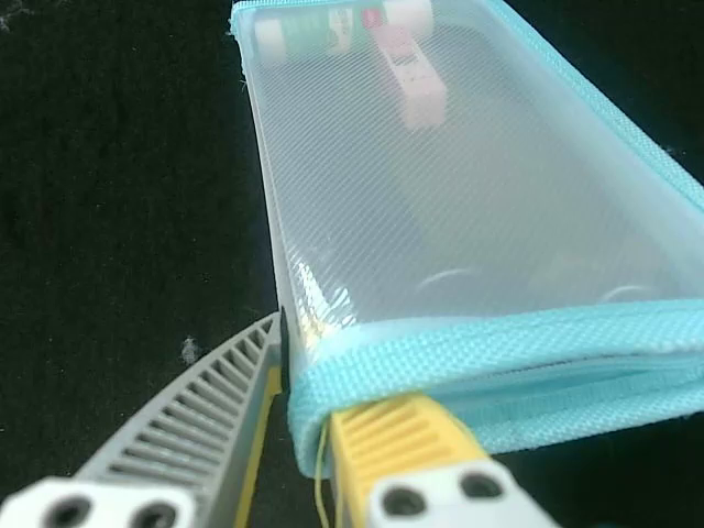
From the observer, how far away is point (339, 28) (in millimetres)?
252

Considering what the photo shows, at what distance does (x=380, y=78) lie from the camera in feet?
0.789

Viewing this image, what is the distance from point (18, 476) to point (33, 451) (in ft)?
0.044

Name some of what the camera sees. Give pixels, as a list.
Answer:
- pouch (462,220)

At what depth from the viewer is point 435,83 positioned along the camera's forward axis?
0.237m

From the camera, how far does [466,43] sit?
249 mm

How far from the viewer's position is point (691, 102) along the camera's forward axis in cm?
28.1

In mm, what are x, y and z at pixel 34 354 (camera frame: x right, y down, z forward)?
(-148, 47, 244)

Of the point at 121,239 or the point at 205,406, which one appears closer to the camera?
the point at 205,406

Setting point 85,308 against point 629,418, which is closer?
point 629,418

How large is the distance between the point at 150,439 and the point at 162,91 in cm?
23.5

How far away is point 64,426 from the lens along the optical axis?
0.778 ft

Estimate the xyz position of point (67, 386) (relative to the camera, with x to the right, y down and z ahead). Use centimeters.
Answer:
(-13.0, 6.2, 24.1)

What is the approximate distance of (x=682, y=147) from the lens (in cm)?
28.0

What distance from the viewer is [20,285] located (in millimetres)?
250

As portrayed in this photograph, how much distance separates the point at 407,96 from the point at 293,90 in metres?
0.054

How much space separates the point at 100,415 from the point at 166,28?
211 mm
